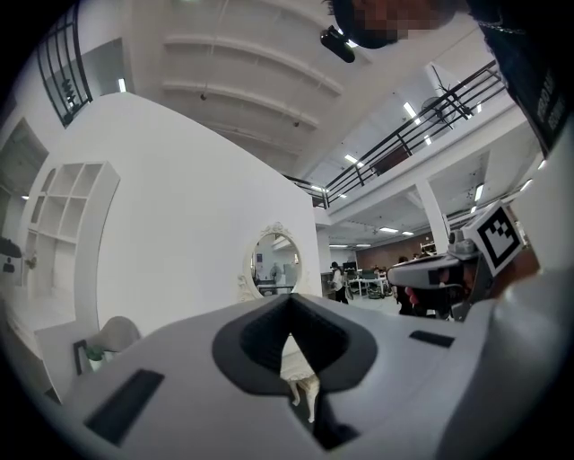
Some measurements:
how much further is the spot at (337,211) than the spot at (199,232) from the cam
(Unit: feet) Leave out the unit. 9.5
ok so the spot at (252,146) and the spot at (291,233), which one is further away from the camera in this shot spot at (252,146)
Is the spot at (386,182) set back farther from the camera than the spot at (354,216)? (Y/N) N
